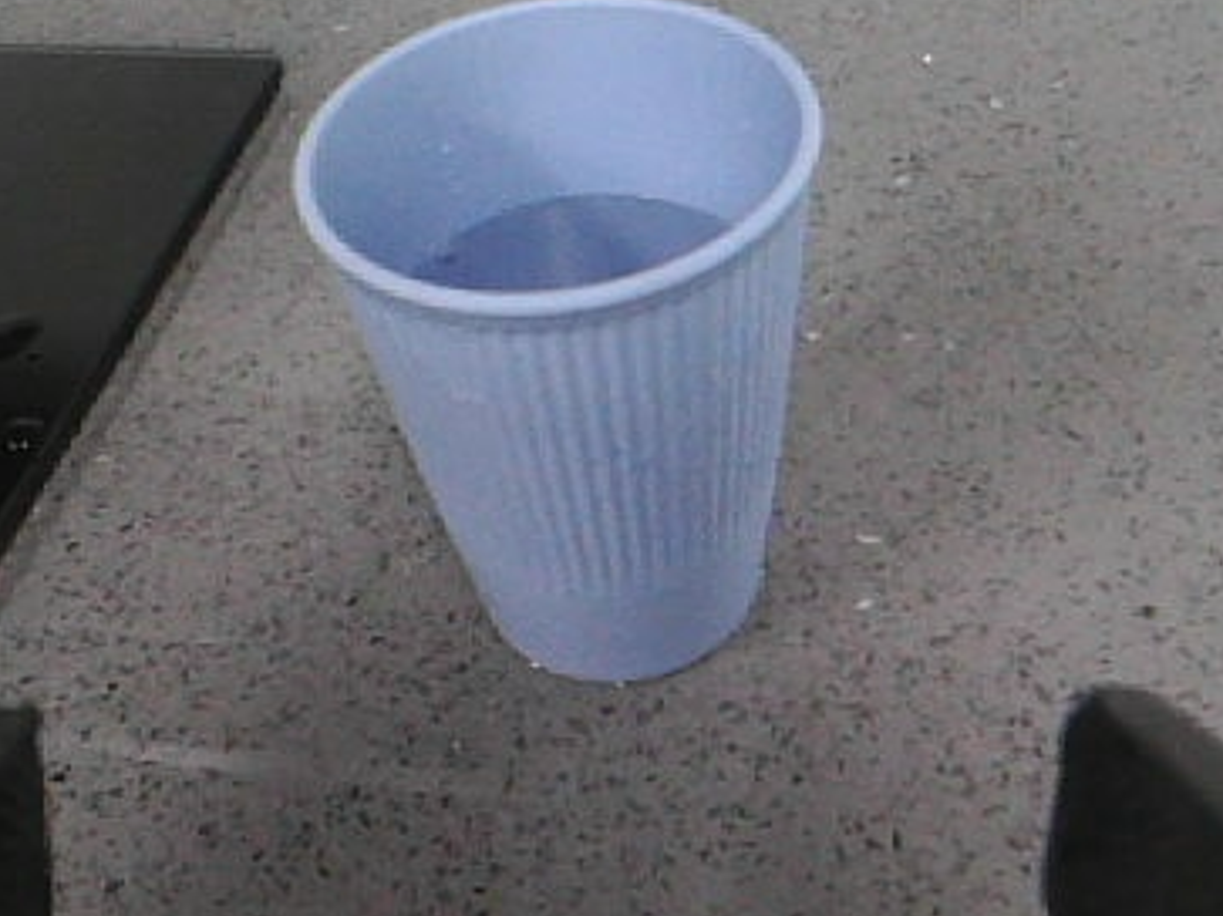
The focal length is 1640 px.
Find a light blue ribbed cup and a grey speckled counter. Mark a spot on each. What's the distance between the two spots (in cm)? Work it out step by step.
Light blue ribbed cup: pixel (574, 318), depth ≈ 22.7 cm
Grey speckled counter: pixel (1164, 271), depth ≈ 37.7 cm
Difference in the image plane ≈ 13.6 cm
Depth difference = 37.7 − 22.7 = 15.0 cm
Total distance = √(difference in the image plane² + depth difference²) = √(13.6² + 15.0²) = 20.2 cm
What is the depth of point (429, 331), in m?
0.24
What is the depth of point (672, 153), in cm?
29.0
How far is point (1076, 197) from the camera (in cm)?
40.1
